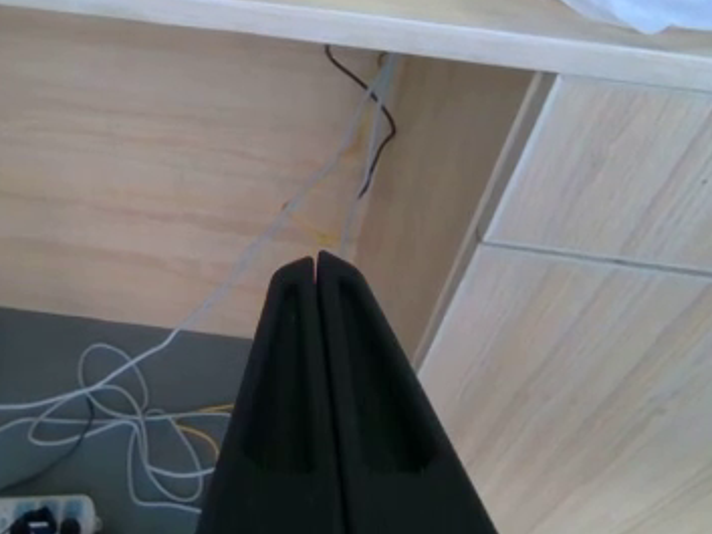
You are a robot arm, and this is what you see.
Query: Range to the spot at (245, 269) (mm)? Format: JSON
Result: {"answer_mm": 1187}
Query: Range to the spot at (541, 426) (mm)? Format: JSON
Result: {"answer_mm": 632}
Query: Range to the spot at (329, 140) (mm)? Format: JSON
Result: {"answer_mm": 987}
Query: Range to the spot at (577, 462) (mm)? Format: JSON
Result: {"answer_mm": 681}
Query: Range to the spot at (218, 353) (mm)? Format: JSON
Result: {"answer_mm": 1304}
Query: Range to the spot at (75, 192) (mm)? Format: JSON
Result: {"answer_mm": 1069}
